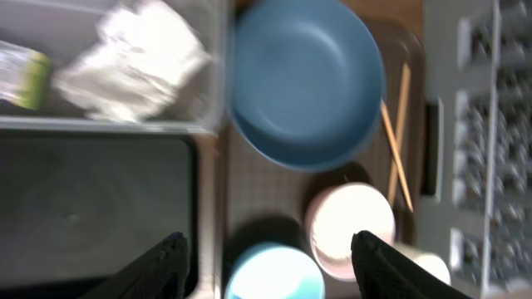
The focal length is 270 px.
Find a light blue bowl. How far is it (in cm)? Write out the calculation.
Pixel: (276, 273)
Edges: (234, 270), (319, 270)
Apparent size = 319 - 234 = 85 px
True size ≈ 10.3 cm
Depth = focal length * true size / apparent size = 270 * 10.3 / 85 = 32.7 cm
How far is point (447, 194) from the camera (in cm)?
38.1
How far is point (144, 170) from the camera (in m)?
0.31
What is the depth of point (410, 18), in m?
0.40
